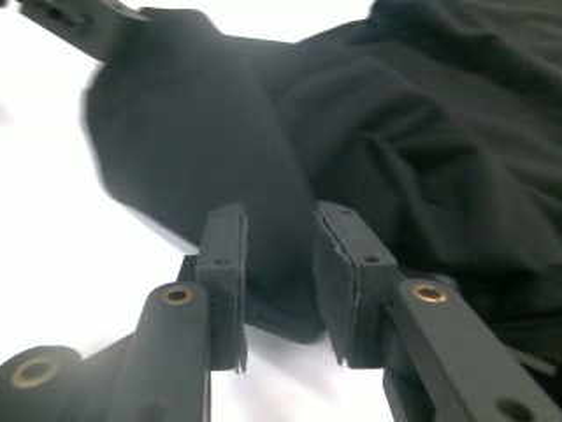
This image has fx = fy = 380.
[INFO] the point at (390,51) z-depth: 23.0 cm
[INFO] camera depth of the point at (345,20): 24.7 cm
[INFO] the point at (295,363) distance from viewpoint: 13.7 cm
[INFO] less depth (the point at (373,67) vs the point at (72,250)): the point at (72,250)
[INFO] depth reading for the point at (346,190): 14.8 cm
